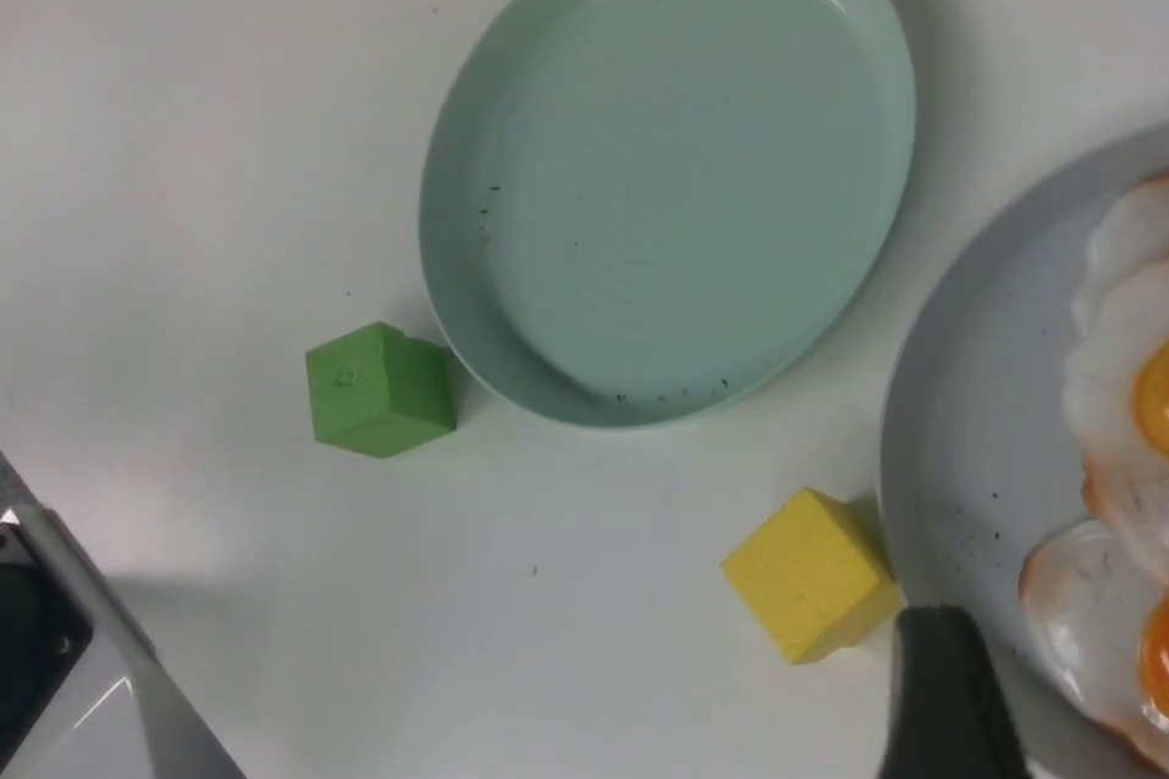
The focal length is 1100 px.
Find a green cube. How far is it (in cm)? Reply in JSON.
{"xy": [380, 396], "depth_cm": 37.6}
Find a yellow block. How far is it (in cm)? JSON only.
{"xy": [807, 576], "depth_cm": 30.1}
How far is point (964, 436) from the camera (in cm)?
32.3
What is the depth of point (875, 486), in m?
0.334
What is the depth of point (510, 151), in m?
0.416
